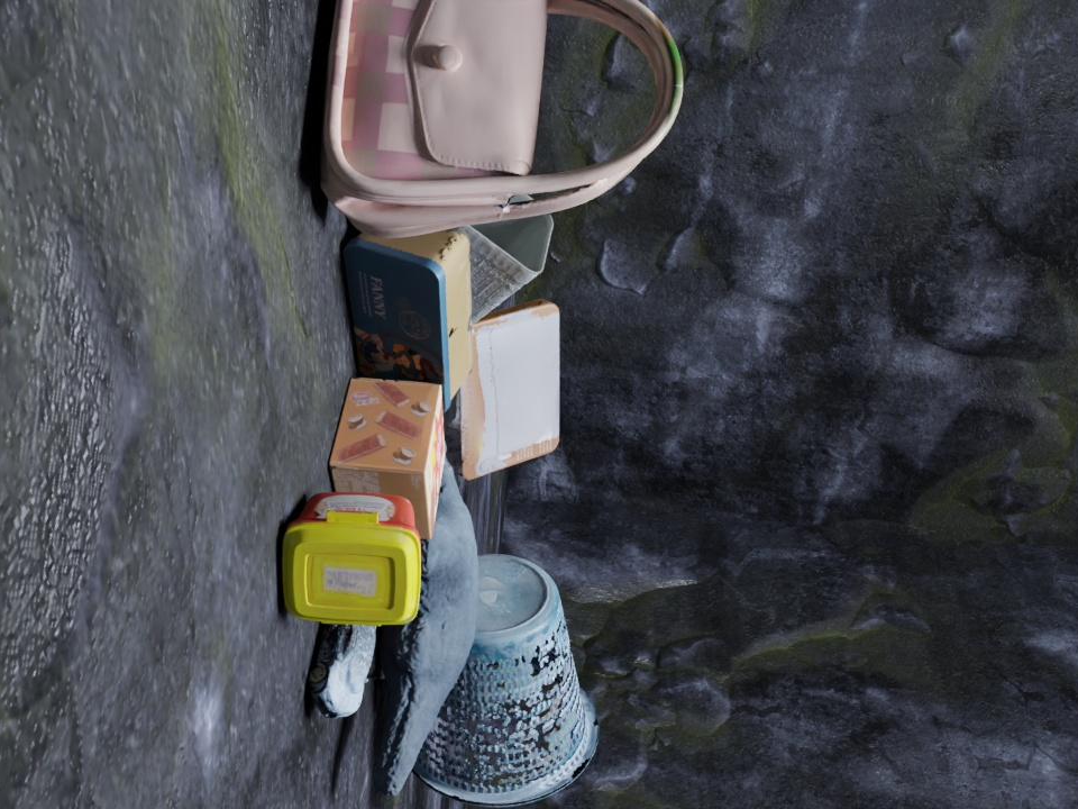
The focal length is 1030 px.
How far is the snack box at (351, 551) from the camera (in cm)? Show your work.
Opposite edges: (280, 559), (421, 559)
True span ≈ 9.6 cm
Span in the image = 421 - 280 = 141 px
Depth = focal length * true span / span in the image = 1030 * 9.6 / 141 = 70.1 cm
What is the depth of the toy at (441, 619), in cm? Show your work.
Opposite edges: (450, 467), (378, 808)
True span ≈ 32.8 cm
Span in the image = sqrt((450 - 378)^2 + (808 - 467)^2) = 349 px
Depth = focal length * true span / span in the image = 1030 * 32.8 / 349 = 96.8 cm
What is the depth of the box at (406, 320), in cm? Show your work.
Opposite edges: (445, 231), (445, 409)
True span ≈ 14.5 cm
Span in the image = 409 - 231 = 178 px
Depth = focal length * true span / span in the image = 1030 * 14.5 / 178 = 83.9 cm
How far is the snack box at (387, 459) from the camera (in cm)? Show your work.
Opposite edges: (424, 382), (424, 540)
True span ≈ 13.0 cm
Span in the image = 540 - 382 = 158 px
Depth = focal length * true span / span in the image = 1030 * 13.0 / 158 = 84.7 cm
